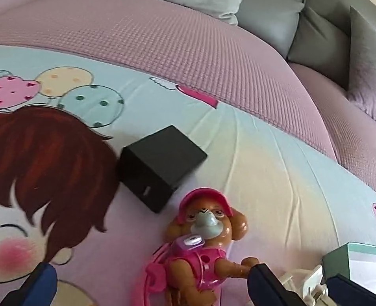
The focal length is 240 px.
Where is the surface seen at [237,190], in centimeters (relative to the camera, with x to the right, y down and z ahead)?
(4.1, 2.9, 19.4)

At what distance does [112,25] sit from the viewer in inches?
14.27

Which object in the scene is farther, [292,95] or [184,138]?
[292,95]

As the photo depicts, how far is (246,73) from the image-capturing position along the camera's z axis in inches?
15.38

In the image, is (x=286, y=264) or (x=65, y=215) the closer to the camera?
(x=65, y=215)

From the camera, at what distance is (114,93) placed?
220 mm

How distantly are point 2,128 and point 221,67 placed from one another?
0.316 metres

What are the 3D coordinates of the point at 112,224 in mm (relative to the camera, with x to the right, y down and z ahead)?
(-46, 43, 136)

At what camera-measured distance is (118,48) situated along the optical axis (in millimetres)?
315

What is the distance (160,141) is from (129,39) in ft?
0.838

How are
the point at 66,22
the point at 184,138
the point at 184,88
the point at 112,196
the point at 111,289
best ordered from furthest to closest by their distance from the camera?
the point at 66,22 → the point at 184,88 → the point at 184,138 → the point at 112,196 → the point at 111,289

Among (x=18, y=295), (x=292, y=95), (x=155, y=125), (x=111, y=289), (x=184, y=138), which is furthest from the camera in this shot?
(x=292, y=95)

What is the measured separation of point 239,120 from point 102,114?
151mm

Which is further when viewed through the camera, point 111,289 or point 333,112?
point 333,112

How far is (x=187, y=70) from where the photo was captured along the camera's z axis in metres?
0.328

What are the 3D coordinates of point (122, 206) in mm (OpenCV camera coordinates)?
(-41, 34, 147)

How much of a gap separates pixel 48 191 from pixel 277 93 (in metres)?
0.376

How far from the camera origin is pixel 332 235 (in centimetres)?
20.6

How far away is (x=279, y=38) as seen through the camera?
745 millimetres

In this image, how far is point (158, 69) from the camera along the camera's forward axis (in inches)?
12.09

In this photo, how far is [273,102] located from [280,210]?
0.707ft

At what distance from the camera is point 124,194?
0.153m

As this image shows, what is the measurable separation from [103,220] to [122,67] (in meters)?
0.198
